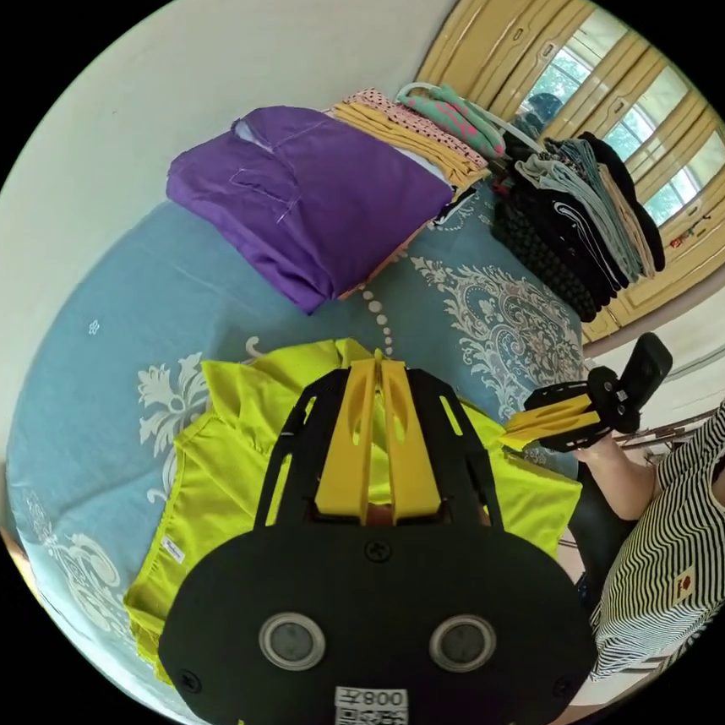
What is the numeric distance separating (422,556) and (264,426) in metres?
0.244

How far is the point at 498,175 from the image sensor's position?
736 mm

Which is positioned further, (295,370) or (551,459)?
(551,459)

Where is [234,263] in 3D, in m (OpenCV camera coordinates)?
(-0.212, -0.163, 0.343)

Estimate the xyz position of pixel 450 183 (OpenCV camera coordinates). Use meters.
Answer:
(0.180, -0.383, 0.400)

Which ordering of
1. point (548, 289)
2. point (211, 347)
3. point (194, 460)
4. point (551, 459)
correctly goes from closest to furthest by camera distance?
point (194, 460) → point (211, 347) → point (551, 459) → point (548, 289)

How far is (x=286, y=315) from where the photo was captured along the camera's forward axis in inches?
13.26

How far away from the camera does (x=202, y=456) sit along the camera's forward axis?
0.788 feet

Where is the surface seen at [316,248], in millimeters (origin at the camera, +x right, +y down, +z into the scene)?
(-58, -142, 274)

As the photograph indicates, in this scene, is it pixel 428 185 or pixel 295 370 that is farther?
pixel 428 185

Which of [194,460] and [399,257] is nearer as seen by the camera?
[194,460]

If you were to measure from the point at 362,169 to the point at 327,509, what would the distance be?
0.451 m

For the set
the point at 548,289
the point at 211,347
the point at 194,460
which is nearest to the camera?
the point at 194,460

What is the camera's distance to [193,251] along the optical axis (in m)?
0.332

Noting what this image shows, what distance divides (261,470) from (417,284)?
38.8 cm

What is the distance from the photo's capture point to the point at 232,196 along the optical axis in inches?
11.10

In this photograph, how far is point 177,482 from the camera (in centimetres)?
22.2

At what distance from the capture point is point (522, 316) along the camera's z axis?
471 mm

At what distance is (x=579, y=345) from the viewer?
1.642 feet

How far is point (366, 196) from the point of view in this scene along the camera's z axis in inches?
12.36

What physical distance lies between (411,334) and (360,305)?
9.5cm

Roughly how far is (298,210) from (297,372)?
0.215 metres
